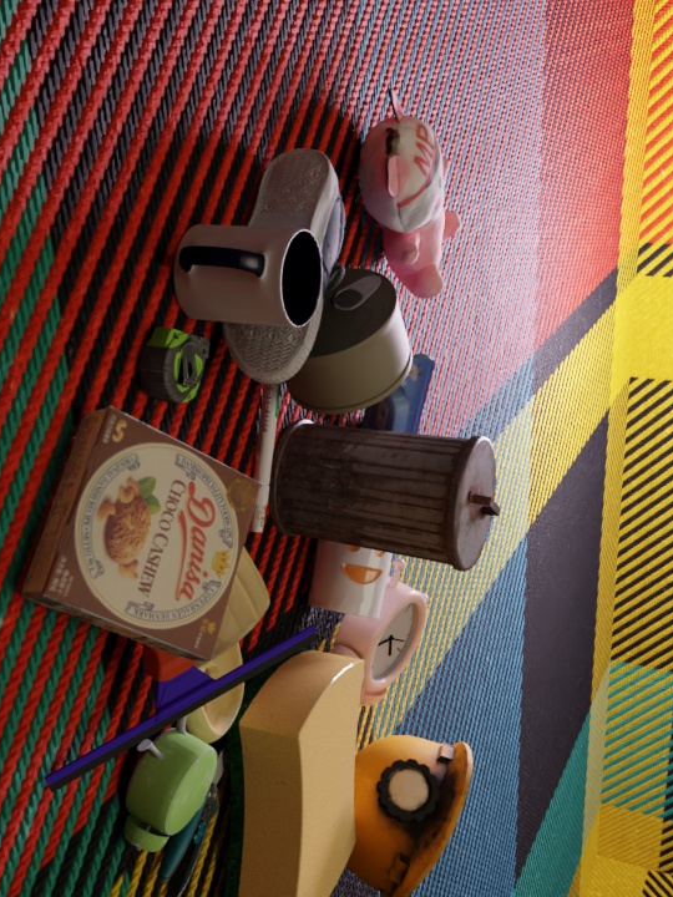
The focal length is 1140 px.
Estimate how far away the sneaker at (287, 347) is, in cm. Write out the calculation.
Edges: (319, 150), (253, 380)
Actual size parallel to the image plane ≈ 21.4 cm
Size in pixels = sqrt((319 - 253)^2 + (380 - 150)^2) = 239 px
Distance from the camera = focal length * actual size / size in pixels = 1140 * 21.4 / 239 = 102.1 cm
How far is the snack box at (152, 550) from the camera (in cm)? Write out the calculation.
Edges: (181, 441), (111, 631)
Actual size parallel to the image plane ≈ 14.8 cm
Size in pixels = sqrt((181 - 111)^2 + (631 - 441)^2) = 202 px
Distance from the camera = focal length * actual size / size in pixels = 1140 * 14.8 / 202 = 83.5 cm
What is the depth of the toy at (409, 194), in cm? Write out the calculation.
Edges: (392, 90), (441, 290)
Actual size parallel to the image plane ≈ 22.6 cm
Size in pixels = sqrt((441 - 392)^2 + (290 - 90)^2) = 206 px
Distance from the camera = focal length * actual size / size in pixels = 1140 * 22.6 / 206 = 125.1 cm
